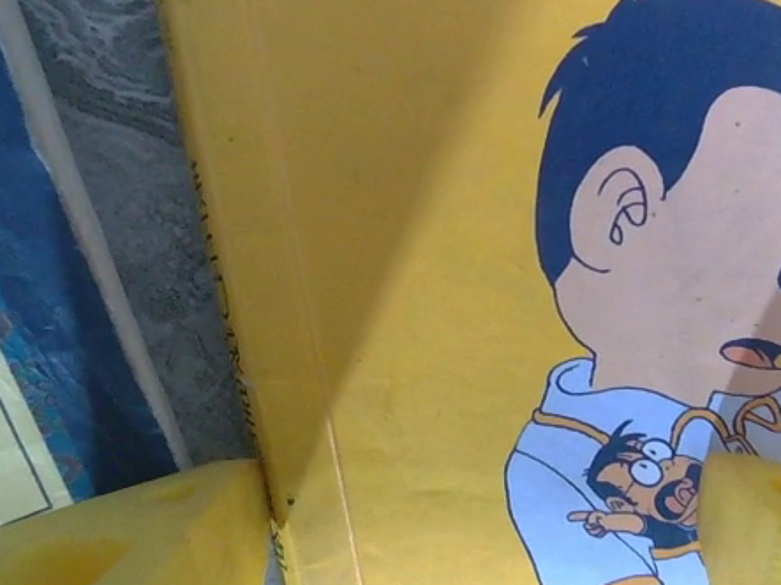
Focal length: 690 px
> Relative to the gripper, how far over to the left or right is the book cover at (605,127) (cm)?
1.4 cm right.
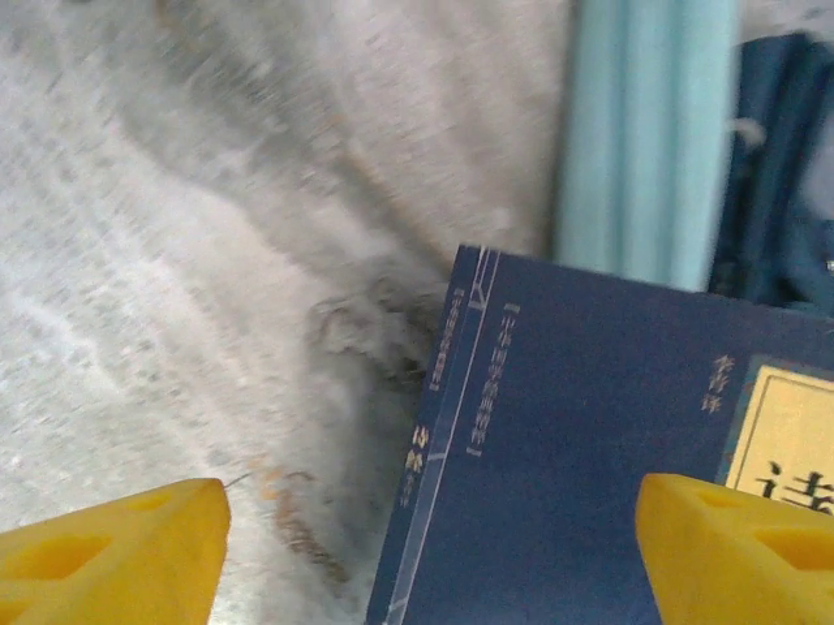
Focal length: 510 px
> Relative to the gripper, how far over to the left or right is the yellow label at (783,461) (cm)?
9.2 cm right.
